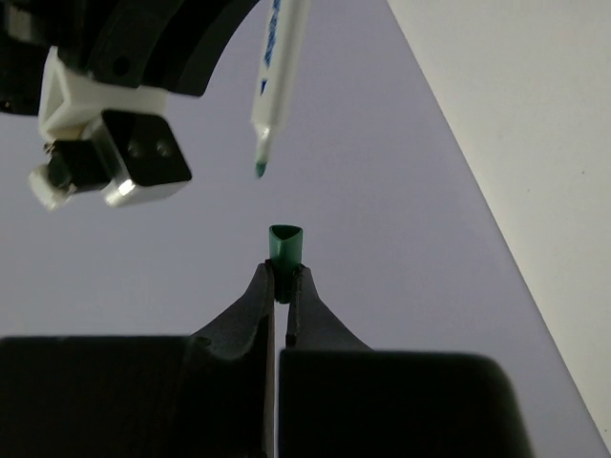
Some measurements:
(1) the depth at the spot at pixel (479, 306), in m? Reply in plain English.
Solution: In this image, the depth of the spot at pixel (479, 306) is roughly 0.622 m.
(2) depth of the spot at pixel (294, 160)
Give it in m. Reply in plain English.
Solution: The z-distance from the camera to the spot at pixel (294, 160) is 0.712 m.
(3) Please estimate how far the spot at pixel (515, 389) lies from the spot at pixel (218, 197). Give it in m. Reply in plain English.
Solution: The segment joining the spot at pixel (515, 389) and the spot at pixel (218, 197) has a length of 0.610 m.
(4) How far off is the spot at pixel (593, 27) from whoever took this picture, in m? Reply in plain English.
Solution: The spot at pixel (593, 27) has a depth from the camera of 0.304 m.
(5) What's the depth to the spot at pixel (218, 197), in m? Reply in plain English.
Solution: From where the picture was taken, the spot at pixel (218, 197) is about 0.722 m away.
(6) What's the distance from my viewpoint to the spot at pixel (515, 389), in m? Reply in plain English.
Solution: Measured from the camera, the spot at pixel (515, 389) is 0.593 m away.
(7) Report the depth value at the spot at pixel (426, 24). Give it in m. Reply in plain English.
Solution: Along the camera's viewing axis, the spot at pixel (426, 24) is 0.597 m out.
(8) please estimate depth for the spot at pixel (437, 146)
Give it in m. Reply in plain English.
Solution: The spot at pixel (437, 146) appears at a camera distance of 0.677 m.
